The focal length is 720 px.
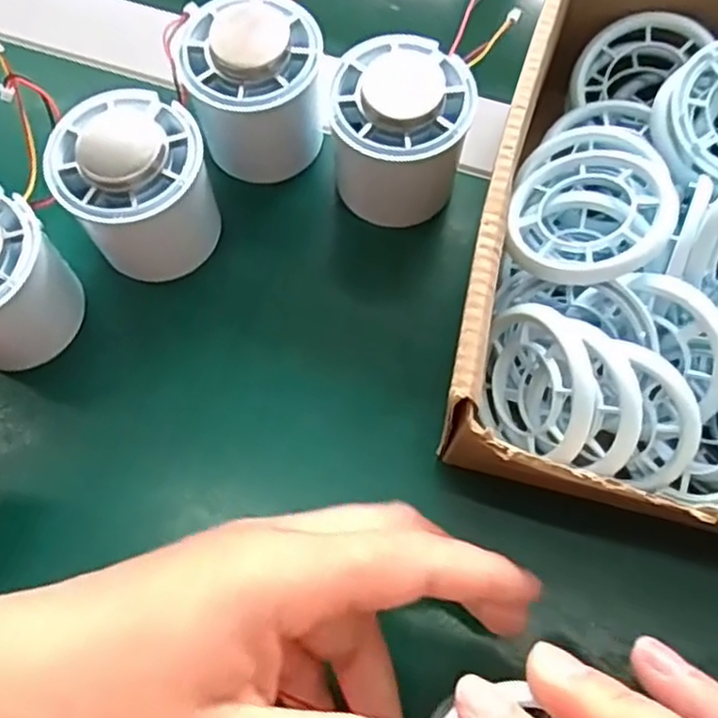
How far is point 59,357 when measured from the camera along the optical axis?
0.942 ft

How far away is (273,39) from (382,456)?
162 millimetres

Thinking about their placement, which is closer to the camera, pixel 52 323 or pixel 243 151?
pixel 52 323

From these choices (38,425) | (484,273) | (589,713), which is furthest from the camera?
(38,425)

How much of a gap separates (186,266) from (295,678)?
16.3cm

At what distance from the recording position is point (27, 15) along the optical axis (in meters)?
0.73

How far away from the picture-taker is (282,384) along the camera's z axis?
0.28m

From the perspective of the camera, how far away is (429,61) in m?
0.27

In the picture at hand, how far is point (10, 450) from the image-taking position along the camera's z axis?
0.896ft

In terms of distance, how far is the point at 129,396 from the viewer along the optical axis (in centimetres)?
28.2

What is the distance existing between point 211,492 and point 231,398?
3.7cm

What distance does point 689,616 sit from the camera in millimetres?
253

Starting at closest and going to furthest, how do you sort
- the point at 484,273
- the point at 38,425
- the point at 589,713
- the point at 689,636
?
the point at 589,713
the point at 484,273
the point at 689,636
the point at 38,425

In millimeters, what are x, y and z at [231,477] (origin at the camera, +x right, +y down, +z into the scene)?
(-48, 45, 271)

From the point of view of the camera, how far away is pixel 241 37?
0.27 meters

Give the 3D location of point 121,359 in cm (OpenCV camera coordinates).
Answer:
(-9.5, 0.0, 28.6)

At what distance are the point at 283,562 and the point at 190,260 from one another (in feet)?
0.52

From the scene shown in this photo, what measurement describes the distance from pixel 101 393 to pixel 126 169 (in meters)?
0.09

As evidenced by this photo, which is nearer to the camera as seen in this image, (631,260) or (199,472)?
(631,260)

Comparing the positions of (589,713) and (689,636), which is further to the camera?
(689,636)

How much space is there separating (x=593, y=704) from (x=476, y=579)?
4.2 cm

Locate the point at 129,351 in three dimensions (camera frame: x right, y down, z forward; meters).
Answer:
(-0.092, -0.003, 0.286)

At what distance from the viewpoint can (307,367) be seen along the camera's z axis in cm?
28.1
